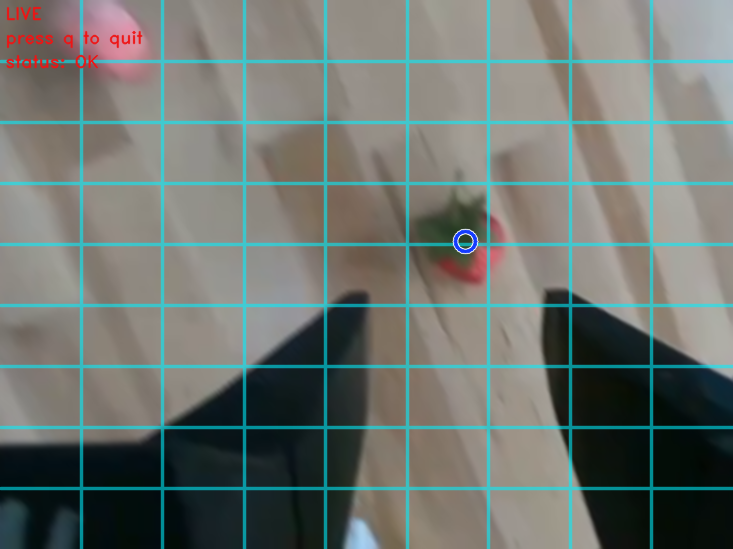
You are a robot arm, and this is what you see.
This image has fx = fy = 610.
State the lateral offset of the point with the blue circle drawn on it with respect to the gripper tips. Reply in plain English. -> I'd say 1.3 cm to the right.
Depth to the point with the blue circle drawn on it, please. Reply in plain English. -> Looks like 25.1 cm.
